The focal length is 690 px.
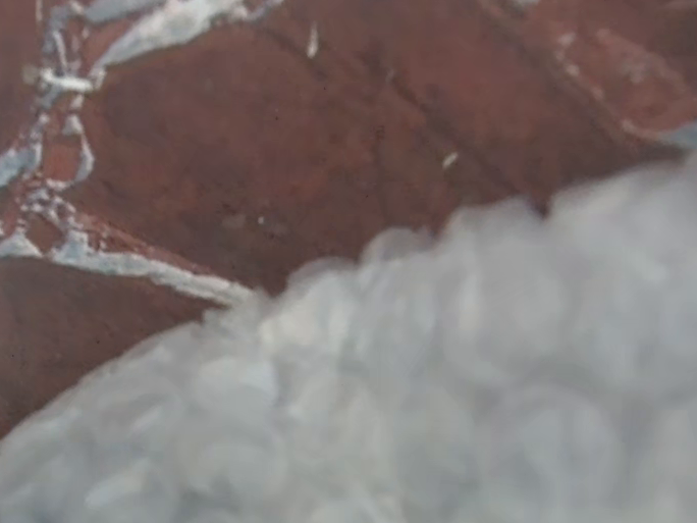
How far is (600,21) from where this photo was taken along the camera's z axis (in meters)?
0.096

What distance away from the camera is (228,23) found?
9.6 centimetres

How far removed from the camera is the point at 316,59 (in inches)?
3.81

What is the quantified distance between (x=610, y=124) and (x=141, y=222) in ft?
0.206

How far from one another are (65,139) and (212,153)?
23 millimetres

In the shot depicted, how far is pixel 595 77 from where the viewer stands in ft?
0.317

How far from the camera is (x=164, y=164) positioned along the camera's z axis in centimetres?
10.0

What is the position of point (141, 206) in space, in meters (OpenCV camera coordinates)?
(-0.032, -0.008, 0.101)

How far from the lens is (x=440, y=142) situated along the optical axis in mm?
99

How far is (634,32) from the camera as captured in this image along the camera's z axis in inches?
3.77

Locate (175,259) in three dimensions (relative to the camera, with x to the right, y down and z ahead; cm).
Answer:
(-2.7, 0.0, 10.3)

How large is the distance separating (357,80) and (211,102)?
20 mm

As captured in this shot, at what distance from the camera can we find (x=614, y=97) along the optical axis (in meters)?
0.097

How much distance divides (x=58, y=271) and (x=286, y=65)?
0.149ft

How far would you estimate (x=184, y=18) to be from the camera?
0.315 feet

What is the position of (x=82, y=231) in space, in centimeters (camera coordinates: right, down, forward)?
(-4.2, -0.5, 10.2)
